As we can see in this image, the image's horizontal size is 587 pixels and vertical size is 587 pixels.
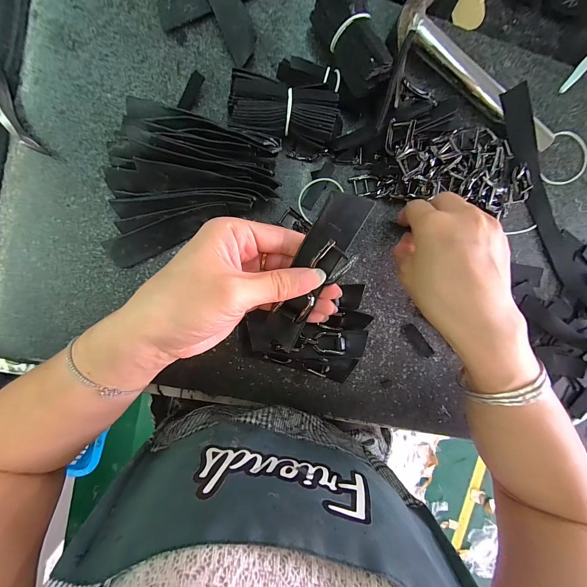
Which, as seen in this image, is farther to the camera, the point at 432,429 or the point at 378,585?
the point at 432,429

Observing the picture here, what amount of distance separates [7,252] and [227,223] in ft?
0.760

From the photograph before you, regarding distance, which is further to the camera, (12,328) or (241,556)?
(12,328)

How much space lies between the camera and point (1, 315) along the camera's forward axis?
253 millimetres

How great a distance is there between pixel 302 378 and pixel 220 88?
0.289 metres

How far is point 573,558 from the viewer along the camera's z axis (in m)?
0.195

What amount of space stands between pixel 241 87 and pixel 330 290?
0.180m

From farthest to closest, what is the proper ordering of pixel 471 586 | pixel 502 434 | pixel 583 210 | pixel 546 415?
pixel 583 210 → pixel 502 434 → pixel 546 415 → pixel 471 586

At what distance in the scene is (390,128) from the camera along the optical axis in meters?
0.239

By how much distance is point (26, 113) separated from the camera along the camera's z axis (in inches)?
9.40

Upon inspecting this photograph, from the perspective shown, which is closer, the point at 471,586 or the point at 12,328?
the point at 471,586

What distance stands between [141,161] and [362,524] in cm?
29.6

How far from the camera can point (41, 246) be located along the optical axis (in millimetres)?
251

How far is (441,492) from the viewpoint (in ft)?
3.572

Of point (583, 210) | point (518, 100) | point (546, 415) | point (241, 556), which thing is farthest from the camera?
point (583, 210)

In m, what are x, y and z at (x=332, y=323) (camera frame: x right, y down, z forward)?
(0.040, 0.030, 0.278)

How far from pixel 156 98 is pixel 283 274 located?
0.212 meters

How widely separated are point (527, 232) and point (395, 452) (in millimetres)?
1036

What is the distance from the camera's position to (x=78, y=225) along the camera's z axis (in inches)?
9.95

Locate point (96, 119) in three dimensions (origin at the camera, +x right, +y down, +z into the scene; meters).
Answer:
(-0.175, -0.155, 0.244)

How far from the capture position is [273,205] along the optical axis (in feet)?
0.871

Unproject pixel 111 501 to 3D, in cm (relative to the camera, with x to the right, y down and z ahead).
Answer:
(-11.4, 13.0, 17.2)

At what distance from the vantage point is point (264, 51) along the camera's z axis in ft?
0.818
